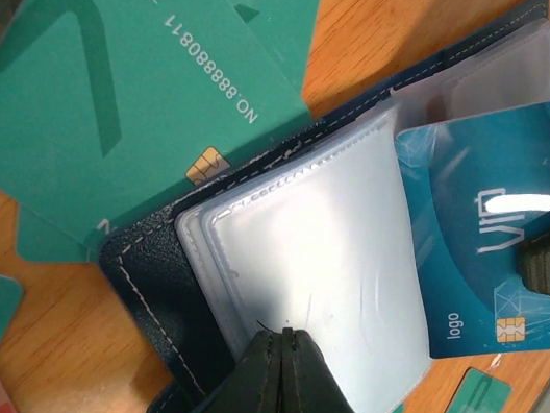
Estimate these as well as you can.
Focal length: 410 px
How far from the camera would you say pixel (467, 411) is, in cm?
Approx. 18.5 centimetres

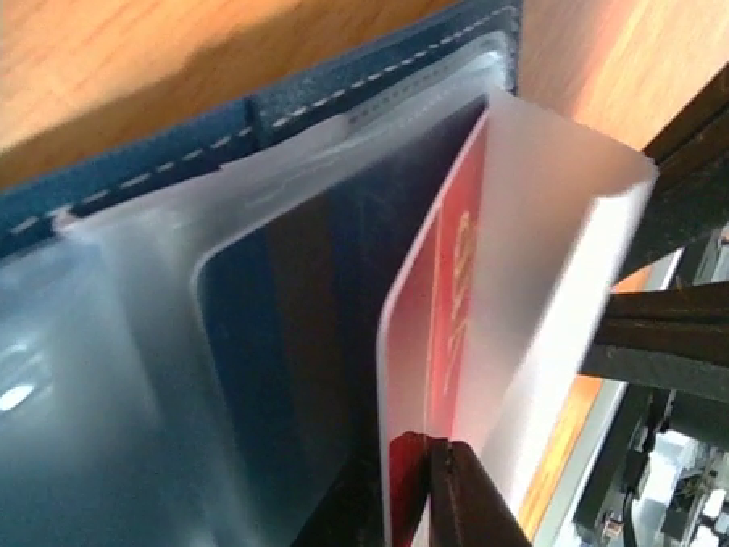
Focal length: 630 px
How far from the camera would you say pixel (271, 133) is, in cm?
Approx. 6.8 centimetres

